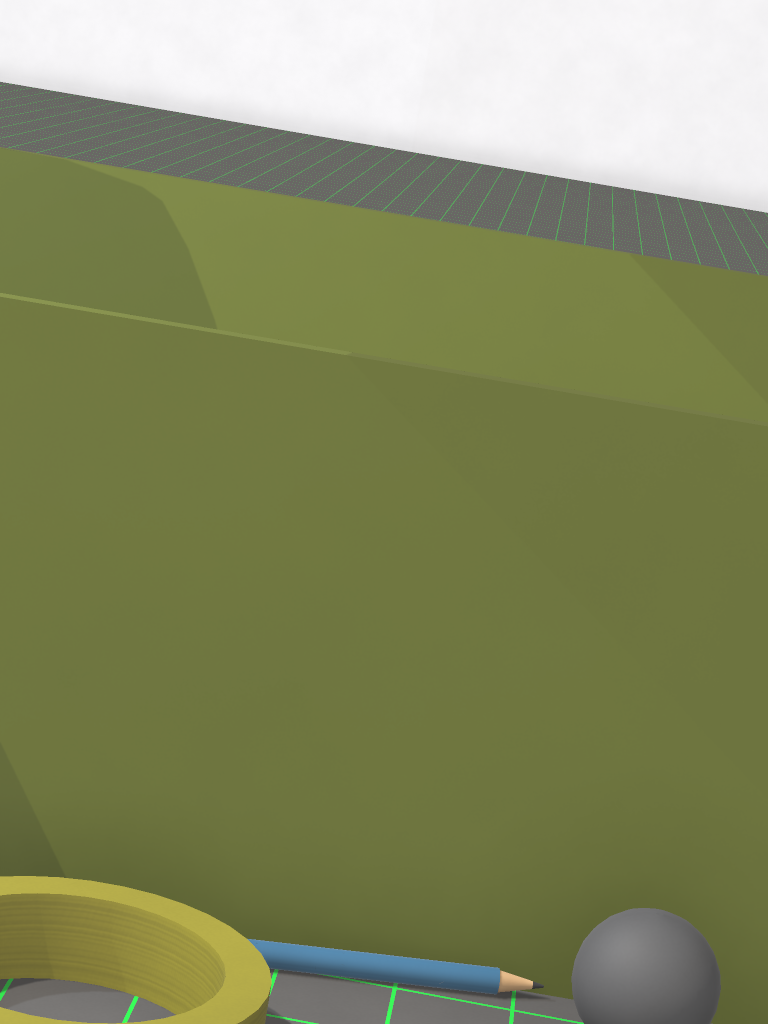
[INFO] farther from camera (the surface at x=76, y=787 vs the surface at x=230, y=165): the surface at x=230, y=165
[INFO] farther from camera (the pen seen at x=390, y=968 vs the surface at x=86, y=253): the surface at x=86, y=253
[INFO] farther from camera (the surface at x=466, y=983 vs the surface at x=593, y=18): the surface at x=593, y=18
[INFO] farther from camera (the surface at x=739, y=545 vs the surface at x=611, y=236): the surface at x=611, y=236
